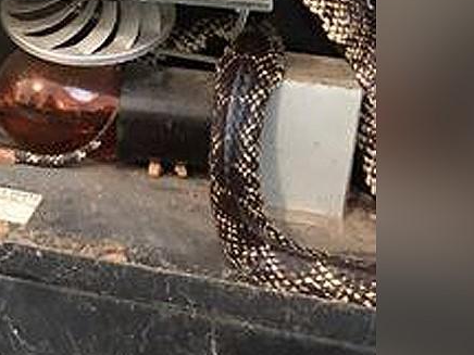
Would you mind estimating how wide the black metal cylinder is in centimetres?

around 5.1 centimeters

